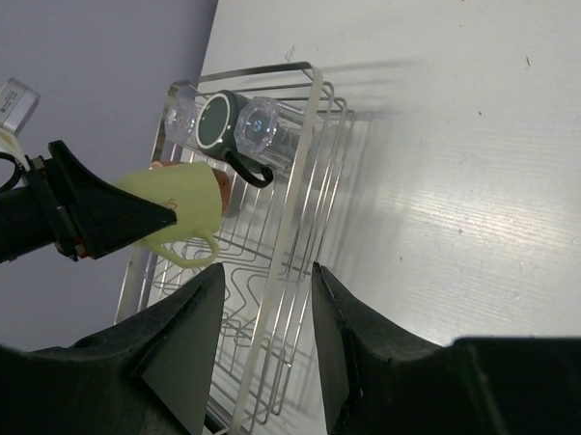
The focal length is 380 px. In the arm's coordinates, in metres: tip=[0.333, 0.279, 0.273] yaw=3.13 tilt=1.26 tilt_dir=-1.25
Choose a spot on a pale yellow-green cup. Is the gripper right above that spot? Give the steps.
Pale yellow-green cup: at (185, 187)
Where the gripper would land: (491, 299)
Offset right in the picture ≈ -0.218 m
Offset up in the picture ≈ 0.114 m
Picture right, in the arm's axes = (cos(yaw), sin(yaw)) = (cos(3.13), sin(3.13)) = (-1.000, 0.012)
Picture up, in the arm's axes = (-sin(yaw), cos(yaw)) = (-0.012, -1.000)
Move = offset right * picture right + offset up * picture up = -0.218 * (-1.000, 0.012) + 0.114 * (-0.012, -1.000) = (0.217, -0.117) m
New position = tip + move = (0.333, 0.279) + (0.217, -0.117) = (0.550, 0.162) m
Length of the move = sqrt(0.217^2 + (-0.117)^2) = 0.247 m
Lined up (within 0.02 m)? 0.247 >= 0.02, so no
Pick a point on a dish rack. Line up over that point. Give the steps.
Dish rack: at (256, 221)
Where the gripper would land: (491, 299)
Offset right in the picture ≈ -0.298 m
Offset up in the picture ≈ 0.125 m
Picture right, in the arm's axes = (cos(yaw), sin(yaw)) = (cos(3.13), sin(3.13)) = (-1.000, 0.012)
Picture up, in the arm's axes = (-sin(yaw), cos(yaw)) = (-0.012, -1.000)
Move = offset right * picture right + offset up * picture up = -0.298 * (-1.000, 0.012) + 0.125 * (-0.012, -1.000) = (0.296, -0.129) m
New position = tip + move = (0.333, 0.279) + (0.296, -0.129) = (0.629, 0.150) m
Length of the move = sqrt(0.296^2 + (-0.129)^2) = 0.323 m
Lined up before the move (within 0.02 m)? 0.323 >= 0.02, so no
